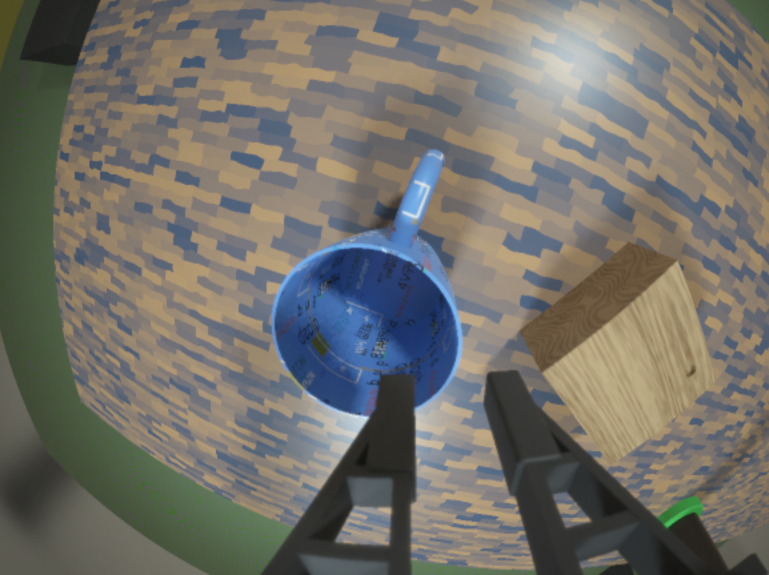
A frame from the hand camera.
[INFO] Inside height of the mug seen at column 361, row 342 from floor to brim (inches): 3.3
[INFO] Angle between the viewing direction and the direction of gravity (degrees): 19
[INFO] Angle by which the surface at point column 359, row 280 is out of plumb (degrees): 90
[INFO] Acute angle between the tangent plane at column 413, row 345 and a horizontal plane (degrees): 86
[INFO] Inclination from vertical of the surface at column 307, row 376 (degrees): 1
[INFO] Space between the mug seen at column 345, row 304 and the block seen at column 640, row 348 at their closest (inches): 2.1
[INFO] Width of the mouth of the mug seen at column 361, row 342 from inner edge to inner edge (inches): 2.9
